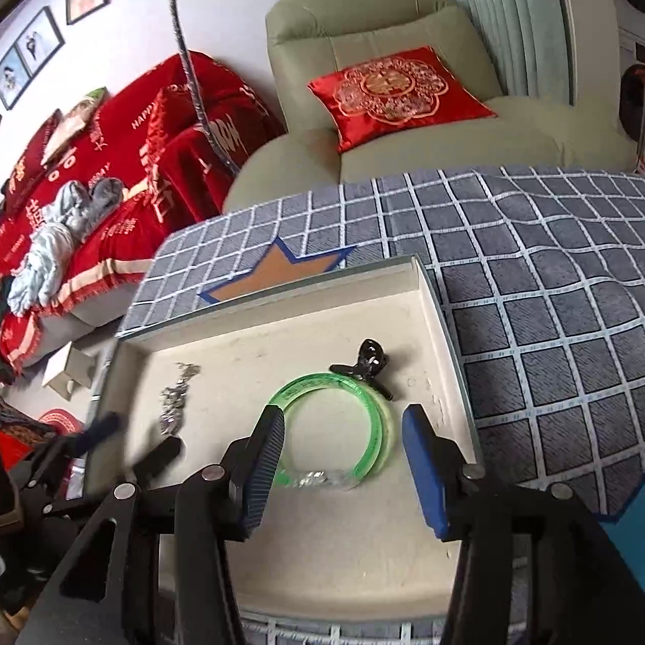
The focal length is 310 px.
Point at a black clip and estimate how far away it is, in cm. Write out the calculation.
Position in the image: (370, 363)
Edges: (362, 381), (380, 345)
Apparent size = √((380 − 362)² + (381 − 345)²) = 40 px
Real size ≈ 2.4 cm
Distance = focal length × real size / apparent size = 310 × 2.4 / 40 = 18.6 cm
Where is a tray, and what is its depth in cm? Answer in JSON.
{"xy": [359, 554], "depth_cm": 13.9}
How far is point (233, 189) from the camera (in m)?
0.60
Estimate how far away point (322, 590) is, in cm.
13.1
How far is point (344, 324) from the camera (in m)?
0.23
